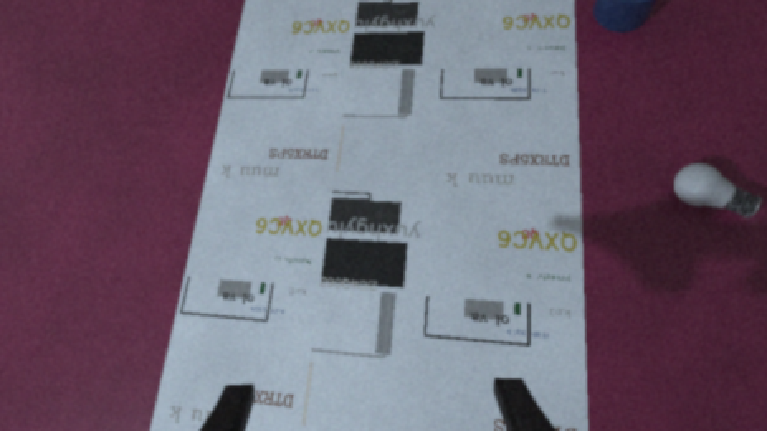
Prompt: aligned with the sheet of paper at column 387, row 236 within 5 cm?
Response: Yep

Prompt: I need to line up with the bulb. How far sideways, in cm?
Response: About 15.8 cm right, I think.

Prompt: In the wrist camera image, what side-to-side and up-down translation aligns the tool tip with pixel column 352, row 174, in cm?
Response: Go 0.9 cm left and 0.7 cm up.

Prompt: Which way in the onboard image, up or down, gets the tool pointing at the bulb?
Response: Up, as the camera sees it.

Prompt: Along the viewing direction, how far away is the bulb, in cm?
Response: The camera is 24.5 cm from the bulb.

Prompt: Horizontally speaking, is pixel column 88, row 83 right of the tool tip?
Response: Nope

